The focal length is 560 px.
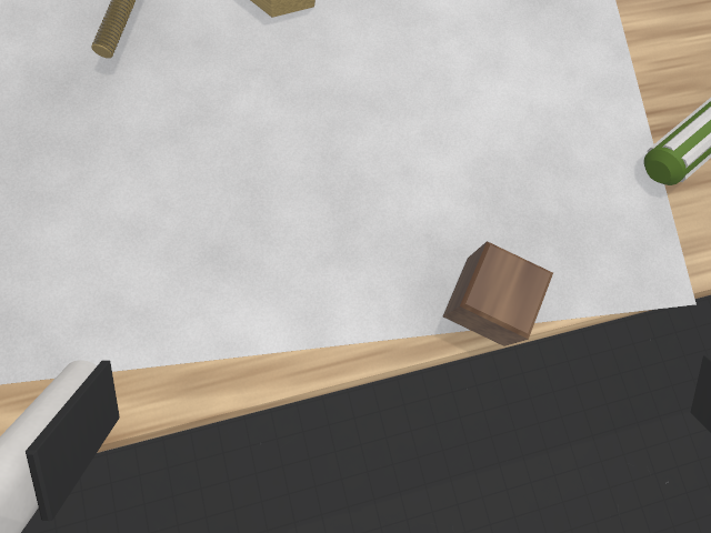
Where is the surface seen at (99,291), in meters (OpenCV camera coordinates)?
(-0.091, 0.009, 0.199)

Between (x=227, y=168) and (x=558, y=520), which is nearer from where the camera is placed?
(x=227, y=168)

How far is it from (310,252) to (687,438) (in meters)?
0.941

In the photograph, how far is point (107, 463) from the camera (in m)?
0.818

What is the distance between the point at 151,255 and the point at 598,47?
206 millimetres

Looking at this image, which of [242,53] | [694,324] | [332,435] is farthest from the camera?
[694,324]

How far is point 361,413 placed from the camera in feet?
2.860

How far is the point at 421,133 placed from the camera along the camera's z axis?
8.94 inches

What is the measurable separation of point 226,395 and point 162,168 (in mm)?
88

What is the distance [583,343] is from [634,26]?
0.767 metres

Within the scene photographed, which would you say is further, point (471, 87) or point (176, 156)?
point (471, 87)

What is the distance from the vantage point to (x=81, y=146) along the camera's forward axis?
8.32 inches

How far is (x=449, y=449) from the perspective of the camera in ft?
2.863

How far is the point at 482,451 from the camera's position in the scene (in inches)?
34.53

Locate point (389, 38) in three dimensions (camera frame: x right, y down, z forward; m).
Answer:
(0.014, -0.096, 0.236)

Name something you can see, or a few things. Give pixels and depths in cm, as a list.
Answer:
- block (498, 294): 18.8 cm

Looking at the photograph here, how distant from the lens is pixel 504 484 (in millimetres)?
868

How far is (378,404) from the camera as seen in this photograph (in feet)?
2.880
